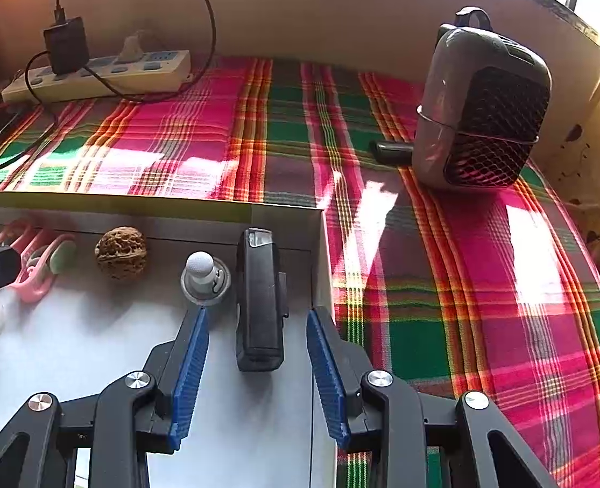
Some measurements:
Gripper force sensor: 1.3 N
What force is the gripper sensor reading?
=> The gripper force sensor reads 1.3 N.
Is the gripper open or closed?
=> It is open.
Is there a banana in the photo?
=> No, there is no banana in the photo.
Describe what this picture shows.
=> A robot gripper with blue pads reaches over a shallow white box holding a walnut, a black object and other small items, on a table with a colorful plaid cloth, a power strip and a small gray device with a mesh front.
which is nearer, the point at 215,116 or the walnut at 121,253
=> walnut at 121,253
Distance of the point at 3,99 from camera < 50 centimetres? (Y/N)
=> Y
